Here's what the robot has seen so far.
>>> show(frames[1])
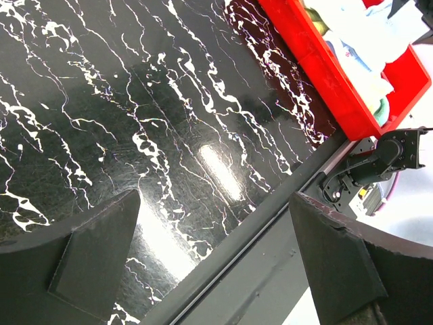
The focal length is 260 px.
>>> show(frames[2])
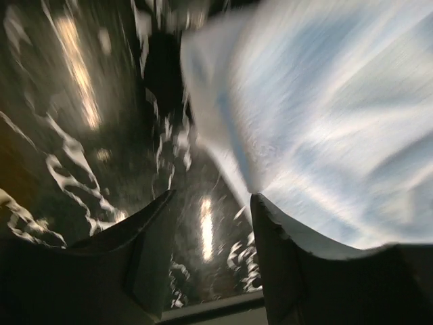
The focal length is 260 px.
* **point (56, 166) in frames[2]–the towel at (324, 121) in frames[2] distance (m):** 0.18
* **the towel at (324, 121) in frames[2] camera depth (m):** 0.18
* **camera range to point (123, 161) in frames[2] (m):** 0.17
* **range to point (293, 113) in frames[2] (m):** 0.17
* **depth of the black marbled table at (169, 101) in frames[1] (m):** 0.41
